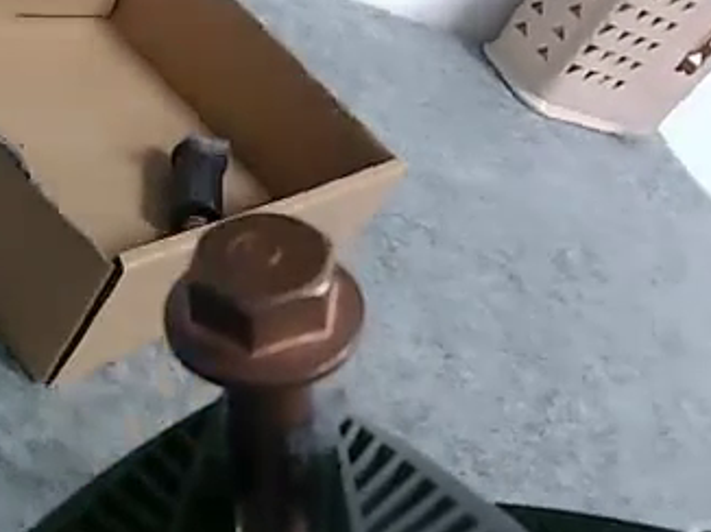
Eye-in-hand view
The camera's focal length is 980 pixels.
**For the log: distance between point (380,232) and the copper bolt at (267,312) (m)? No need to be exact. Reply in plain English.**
The distance is about 0.32 metres.

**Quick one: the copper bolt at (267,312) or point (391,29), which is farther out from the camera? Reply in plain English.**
Point (391,29) sits farther back.

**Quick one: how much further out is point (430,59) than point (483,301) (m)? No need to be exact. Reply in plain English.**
Estimated 0.17 metres.

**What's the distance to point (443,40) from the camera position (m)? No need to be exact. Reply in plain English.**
0.63 metres or so.

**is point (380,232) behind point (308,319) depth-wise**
yes

